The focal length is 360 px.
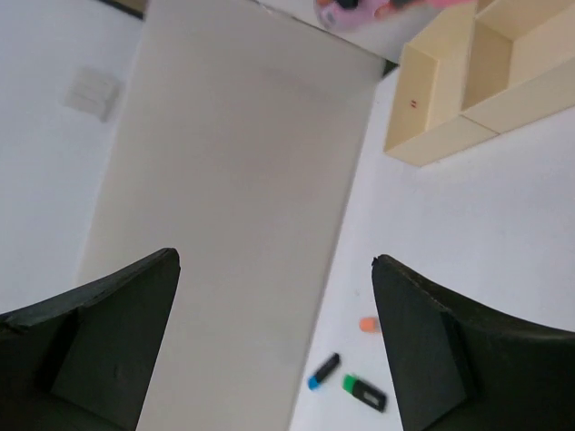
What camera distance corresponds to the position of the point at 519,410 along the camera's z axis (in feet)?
0.192

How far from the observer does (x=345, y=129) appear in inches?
33.93

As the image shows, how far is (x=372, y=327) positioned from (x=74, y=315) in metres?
0.555

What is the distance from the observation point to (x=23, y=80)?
0.647 meters

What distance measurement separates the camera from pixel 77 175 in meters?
0.667

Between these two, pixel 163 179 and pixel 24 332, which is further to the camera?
pixel 163 179

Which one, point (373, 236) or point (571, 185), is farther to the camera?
point (373, 236)

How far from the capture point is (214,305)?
728 millimetres

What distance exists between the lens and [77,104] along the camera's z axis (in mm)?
672

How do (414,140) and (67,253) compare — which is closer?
(414,140)

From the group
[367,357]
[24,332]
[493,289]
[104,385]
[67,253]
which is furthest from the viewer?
[67,253]

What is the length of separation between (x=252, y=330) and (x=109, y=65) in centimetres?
60.7

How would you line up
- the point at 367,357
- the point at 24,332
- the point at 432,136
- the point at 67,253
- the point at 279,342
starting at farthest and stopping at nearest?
the point at 279,342
the point at 67,253
the point at 367,357
the point at 432,136
the point at 24,332

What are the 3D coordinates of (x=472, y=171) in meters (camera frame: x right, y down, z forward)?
(0.256, -0.061, 0.490)

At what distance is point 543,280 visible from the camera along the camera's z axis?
351 mm

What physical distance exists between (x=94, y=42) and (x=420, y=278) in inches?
31.28

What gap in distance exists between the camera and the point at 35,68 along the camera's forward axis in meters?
0.654

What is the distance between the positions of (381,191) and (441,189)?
0.573ft

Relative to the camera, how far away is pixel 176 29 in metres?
0.730

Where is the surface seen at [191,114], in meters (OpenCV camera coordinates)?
(-0.198, -0.207, 0.733)

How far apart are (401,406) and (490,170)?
0.434 meters

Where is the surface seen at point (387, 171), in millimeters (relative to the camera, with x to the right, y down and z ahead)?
(200, -89, 714)

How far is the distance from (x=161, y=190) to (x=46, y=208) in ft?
0.666
